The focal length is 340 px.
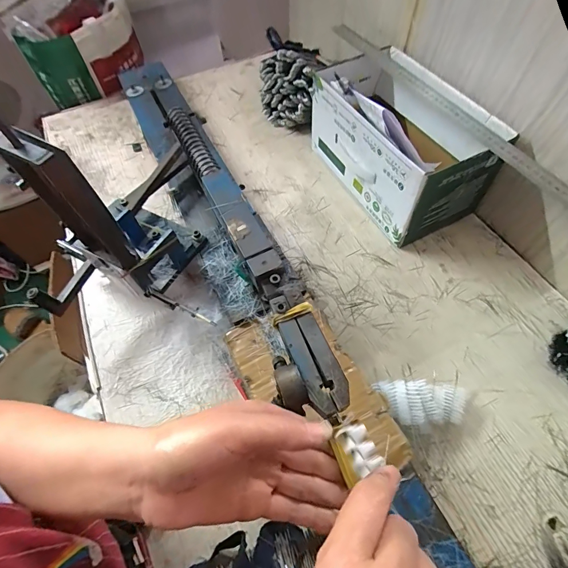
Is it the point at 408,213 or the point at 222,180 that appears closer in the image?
the point at 222,180

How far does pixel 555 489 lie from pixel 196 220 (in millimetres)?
537

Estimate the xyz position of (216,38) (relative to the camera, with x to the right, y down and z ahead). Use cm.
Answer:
(-20.4, -74.6, 104.4)

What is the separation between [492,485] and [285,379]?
26.9 cm

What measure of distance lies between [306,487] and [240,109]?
0.711 metres

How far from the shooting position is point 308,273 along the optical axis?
50.7 cm

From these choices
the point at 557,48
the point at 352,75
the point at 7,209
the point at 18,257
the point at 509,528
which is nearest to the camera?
the point at 509,528

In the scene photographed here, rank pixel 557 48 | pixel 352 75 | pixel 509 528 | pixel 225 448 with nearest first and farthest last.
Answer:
pixel 225 448 → pixel 509 528 → pixel 557 48 → pixel 352 75

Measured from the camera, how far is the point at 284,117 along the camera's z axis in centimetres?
66.5

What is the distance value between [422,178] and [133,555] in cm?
49.7

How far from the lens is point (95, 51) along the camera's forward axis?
28.99 inches

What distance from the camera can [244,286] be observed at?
43.6cm

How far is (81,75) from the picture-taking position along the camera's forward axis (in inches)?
31.94

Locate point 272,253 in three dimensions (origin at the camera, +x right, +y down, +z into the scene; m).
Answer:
(-0.011, -0.030, 0.335)

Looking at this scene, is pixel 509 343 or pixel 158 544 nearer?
pixel 158 544

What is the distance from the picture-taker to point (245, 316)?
418 mm

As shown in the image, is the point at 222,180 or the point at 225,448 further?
the point at 222,180

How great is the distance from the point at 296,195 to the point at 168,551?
1.663 ft

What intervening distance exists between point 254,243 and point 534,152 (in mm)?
379

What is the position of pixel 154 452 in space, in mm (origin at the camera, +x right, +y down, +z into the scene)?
(-80, 104, 212)

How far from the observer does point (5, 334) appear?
4.193 ft

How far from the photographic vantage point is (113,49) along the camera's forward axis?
788mm

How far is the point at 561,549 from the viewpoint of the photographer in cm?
32.8
